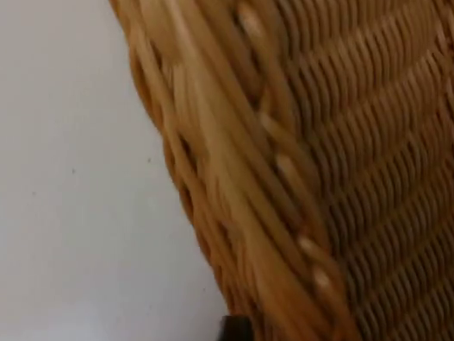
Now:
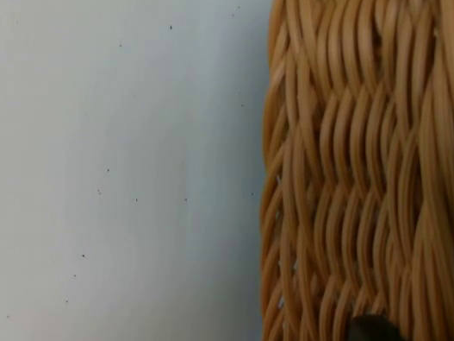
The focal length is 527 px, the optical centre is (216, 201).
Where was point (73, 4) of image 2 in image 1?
out of view
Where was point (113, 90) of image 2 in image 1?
out of view
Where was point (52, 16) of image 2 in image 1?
out of view
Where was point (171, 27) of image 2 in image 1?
out of view
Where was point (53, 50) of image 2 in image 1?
out of view
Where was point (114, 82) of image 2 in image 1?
out of view
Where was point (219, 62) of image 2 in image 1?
out of view
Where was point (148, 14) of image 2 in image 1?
out of view
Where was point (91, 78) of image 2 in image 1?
out of view
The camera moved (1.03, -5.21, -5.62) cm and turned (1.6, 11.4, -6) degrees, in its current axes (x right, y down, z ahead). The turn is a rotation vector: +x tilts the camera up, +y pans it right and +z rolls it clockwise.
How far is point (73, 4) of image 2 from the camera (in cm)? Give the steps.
In image 1: out of view, so can't triangulate
Depth ≈ 19.0 cm
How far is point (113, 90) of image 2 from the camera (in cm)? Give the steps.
In image 1: out of view, so can't triangulate
Depth ≈ 20.8 cm
